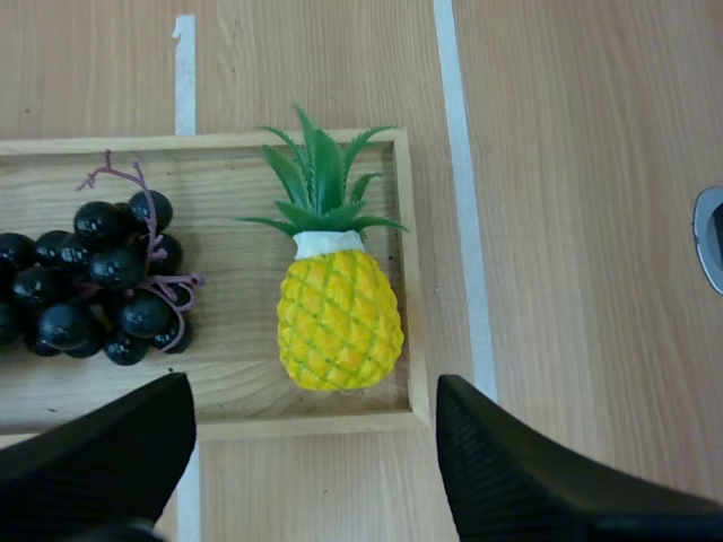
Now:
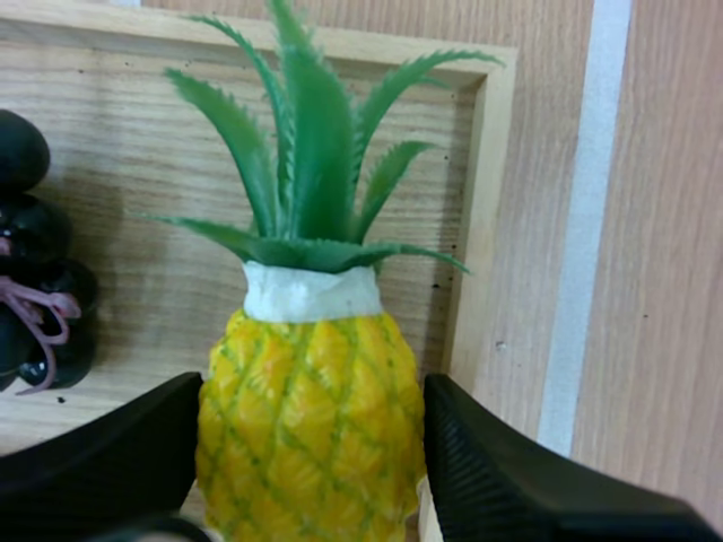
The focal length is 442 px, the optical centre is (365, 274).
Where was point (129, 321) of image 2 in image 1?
[210, 311]
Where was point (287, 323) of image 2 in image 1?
[321, 255]
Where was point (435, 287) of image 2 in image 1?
[390, 258]
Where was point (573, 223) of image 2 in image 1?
[461, 213]
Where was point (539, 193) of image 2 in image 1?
[438, 200]
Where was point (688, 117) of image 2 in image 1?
[507, 149]
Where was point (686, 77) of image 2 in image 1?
[500, 129]
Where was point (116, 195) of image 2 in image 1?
[195, 238]
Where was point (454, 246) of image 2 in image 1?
[396, 234]
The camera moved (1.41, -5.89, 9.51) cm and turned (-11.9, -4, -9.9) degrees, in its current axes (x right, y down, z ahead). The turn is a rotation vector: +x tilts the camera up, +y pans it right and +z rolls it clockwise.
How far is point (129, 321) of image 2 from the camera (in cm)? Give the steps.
Same point in image 1: (210, 311)
Lens distortion: small
Corrected for the turn = (210, 311) rotated by (11.9, 4, 9.9) degrees = (246, 195)
Shift in y = 195 - 321 = -126 px
Pixels from centre = 195 - 274 = -79 px
Depth = (focal length * move down - pixels from centre * move ahead) / shift = (442 * (-5.89) - (-79) * 9.51) / (-126) = (-2603.38 - (-751.29)) / (-126) = -1852.09 / (-126) = 14.7 cm
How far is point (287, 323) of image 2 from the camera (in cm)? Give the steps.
Same point in image 1: (321, 255)
Lens distortion: small
Corrected for the turn = (321, 255) rotated by (11.9, 4, 9.9) degrees = (363, 157)
Shift in y = 157 - 323 = -166 px
Pixels from centre = 157 - 274 = -117 px
Depth = (focal length * move down - pixels from centre * move ahead) / shift = (442 * (-5.89) - (-117) * 9.51) / (-166) = (-2603.38 - (-1112.67)) / (-166) = -1490.71 / (-166) = 9.0 cm
